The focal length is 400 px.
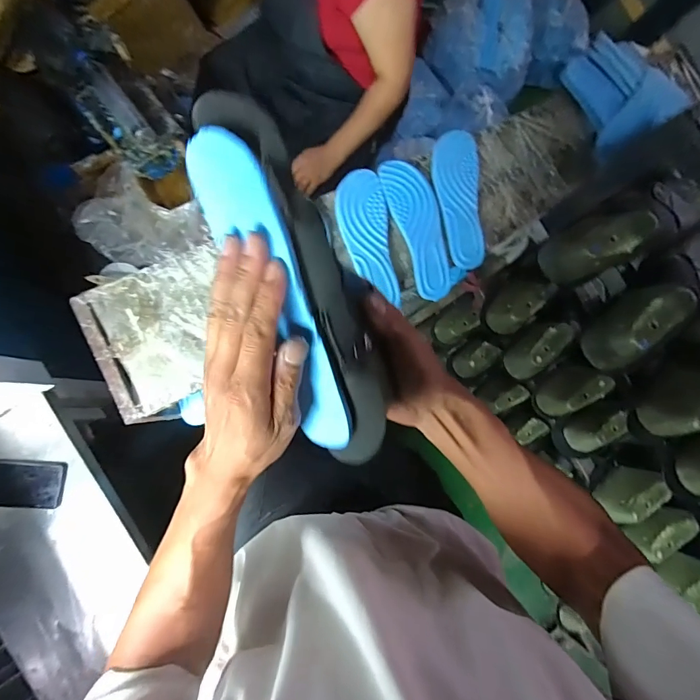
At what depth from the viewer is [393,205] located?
2.141 feet

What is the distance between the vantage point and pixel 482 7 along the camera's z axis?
4.593 feet

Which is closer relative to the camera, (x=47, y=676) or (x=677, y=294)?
(x=677, y=294)

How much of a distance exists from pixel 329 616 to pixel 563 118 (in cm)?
85.0

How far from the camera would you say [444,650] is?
271 mm

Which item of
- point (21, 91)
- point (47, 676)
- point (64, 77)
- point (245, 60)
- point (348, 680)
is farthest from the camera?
point (245, 60)

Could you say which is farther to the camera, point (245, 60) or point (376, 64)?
point (245, 60)

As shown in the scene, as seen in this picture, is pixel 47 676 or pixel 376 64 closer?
pixel 47 676

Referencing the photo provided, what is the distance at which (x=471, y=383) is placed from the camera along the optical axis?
1007mm

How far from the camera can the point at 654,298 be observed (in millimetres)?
484

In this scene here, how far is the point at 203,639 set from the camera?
367 millimetres

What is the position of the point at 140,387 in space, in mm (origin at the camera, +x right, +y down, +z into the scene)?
(-304, 54, 581)

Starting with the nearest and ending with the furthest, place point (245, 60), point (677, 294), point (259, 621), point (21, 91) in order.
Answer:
point (259, 621) < point (677, 294) < point (21, 91) < point (245, 60)

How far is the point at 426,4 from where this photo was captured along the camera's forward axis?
1.383 m

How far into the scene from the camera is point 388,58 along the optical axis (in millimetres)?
910

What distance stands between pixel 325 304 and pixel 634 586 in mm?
303

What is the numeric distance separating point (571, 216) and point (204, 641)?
61.1cm

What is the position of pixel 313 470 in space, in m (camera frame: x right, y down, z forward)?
(-0.049, 0.160, 0.532)

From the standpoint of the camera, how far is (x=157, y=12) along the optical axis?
117.5 centimetres

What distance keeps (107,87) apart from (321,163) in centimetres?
45.3

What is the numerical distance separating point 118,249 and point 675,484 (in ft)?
3.597

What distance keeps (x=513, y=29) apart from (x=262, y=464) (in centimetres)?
165.2

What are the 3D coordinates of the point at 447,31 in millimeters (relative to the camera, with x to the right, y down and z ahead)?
(340, -1103, 1387)
